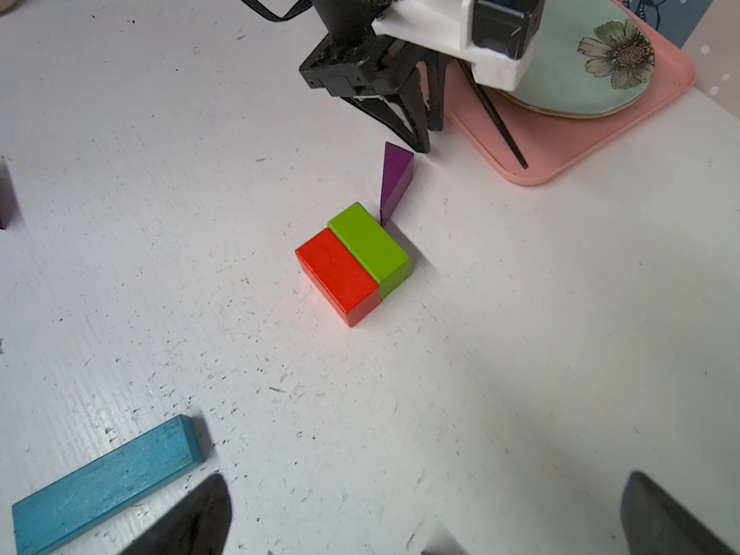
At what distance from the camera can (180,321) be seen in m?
0.303

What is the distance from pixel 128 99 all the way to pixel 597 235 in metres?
0.439

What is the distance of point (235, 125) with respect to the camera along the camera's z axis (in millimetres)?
379

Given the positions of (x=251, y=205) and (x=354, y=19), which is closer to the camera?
(x=354, y=19)

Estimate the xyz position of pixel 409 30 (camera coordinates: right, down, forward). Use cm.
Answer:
(2.4, -13.3, 22.3)

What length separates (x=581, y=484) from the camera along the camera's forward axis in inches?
9.30

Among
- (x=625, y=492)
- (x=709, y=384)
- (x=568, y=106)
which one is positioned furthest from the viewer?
(x=568, y=106)

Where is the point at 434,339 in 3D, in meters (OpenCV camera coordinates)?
(0.049, 0.042, 0.283)

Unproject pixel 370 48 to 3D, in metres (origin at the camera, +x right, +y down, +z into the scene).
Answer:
(0.002, -0.127, 0.234)

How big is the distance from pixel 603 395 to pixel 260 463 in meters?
0.232

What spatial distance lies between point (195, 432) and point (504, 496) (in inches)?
7.83

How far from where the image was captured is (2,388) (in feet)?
0.961

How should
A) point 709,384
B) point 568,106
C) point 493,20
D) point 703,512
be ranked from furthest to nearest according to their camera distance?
point 568,106 > point 709,384 > point 703,512 > point 493,20

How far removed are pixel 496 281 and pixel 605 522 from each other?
0.162 meters

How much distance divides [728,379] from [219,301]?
0.375 metres

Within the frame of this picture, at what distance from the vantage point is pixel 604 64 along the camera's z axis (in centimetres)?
37.3

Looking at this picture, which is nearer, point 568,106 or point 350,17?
point 350,17

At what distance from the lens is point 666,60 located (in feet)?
1.240

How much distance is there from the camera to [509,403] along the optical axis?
260 mm

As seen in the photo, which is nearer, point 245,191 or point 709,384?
point 709,384

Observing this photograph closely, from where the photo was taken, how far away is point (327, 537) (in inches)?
9.44

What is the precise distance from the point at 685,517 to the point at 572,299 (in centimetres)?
23.8

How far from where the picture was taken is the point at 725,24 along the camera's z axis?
0.348m
